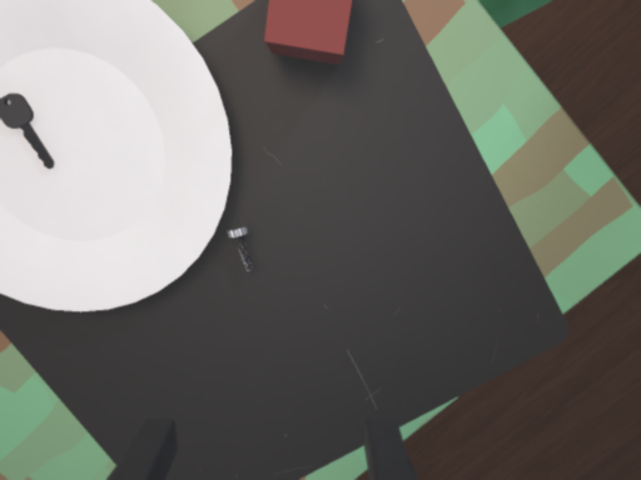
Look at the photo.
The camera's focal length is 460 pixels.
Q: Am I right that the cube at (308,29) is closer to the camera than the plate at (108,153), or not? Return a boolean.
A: True
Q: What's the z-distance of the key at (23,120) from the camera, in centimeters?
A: 29.8 cm.
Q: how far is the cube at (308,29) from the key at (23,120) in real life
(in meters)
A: 0.198 m.
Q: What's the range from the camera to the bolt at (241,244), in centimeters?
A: 31.8 cm.
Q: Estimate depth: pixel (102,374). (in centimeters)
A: 35.3 cm.
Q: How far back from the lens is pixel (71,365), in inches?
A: 13.8 in.
